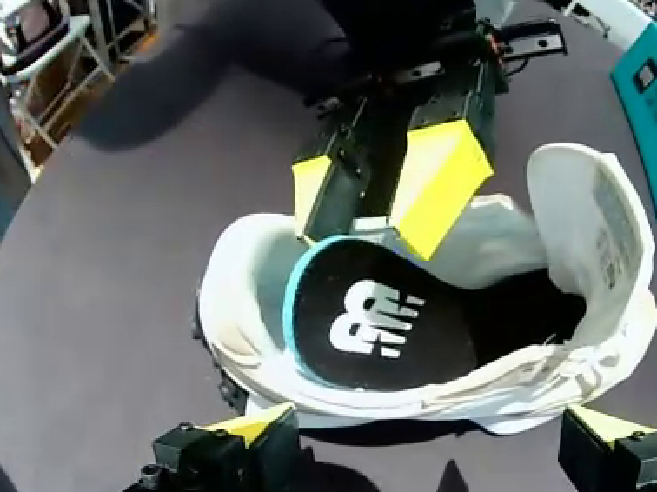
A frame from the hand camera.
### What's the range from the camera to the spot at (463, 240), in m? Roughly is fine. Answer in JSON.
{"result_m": 0.15}

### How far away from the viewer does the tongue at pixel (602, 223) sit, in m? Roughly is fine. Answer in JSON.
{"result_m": 0.10}

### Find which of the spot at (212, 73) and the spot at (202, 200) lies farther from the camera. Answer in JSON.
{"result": "spot at (212, 73)"}

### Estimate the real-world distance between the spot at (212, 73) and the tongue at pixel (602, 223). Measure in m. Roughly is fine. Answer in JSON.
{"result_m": 0.36}

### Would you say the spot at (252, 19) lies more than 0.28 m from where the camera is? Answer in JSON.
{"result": true}

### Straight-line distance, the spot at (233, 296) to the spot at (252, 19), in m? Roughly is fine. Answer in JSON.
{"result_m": 0.42}

